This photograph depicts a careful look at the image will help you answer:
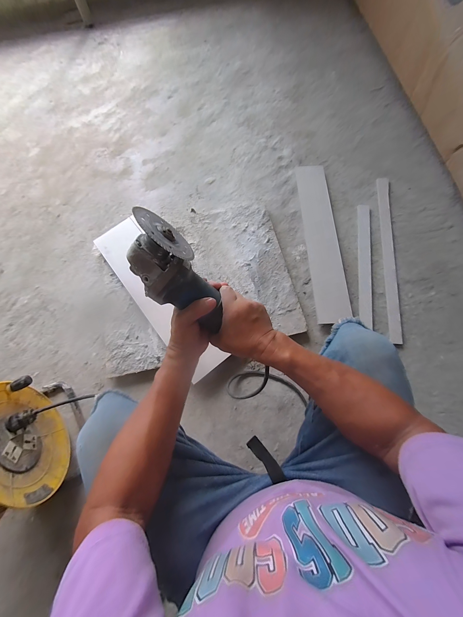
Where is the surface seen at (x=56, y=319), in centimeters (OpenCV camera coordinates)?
(-58.3, 3.8, 78.9)

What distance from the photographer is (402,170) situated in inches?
35.87

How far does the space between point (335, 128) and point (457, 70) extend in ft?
1.234

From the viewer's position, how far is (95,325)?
0.780 meters

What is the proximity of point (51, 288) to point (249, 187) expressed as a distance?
2.654ft

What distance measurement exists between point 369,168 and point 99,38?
64.15 inches

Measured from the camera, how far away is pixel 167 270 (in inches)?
13.00

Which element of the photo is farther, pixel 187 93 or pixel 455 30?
pixel 187 93

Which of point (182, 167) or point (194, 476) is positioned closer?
point (194, 476)

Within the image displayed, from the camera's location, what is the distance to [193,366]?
39.4cm

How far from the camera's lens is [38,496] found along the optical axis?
0.495 metres

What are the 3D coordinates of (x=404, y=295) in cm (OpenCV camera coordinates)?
(54.6, -4.2, 74.9)

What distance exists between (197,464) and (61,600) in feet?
0.668

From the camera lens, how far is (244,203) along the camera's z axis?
2.816 feet

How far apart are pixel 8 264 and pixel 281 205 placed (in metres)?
1.026

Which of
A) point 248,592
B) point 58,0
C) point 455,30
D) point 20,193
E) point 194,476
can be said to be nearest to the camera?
point 248,592

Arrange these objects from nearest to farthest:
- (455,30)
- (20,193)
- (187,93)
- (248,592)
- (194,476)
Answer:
1. (248,592)
2. (194,476)
3. (455,30)
4. (20,193)
5. (187,93)

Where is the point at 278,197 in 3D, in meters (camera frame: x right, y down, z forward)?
(0.175, -0.414, 0.882)

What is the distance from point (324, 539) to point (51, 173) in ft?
4.560

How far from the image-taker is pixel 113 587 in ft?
0.648

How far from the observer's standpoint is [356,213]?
33.25 inches

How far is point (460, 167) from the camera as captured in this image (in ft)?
2.665

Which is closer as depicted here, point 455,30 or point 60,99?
point 455,30
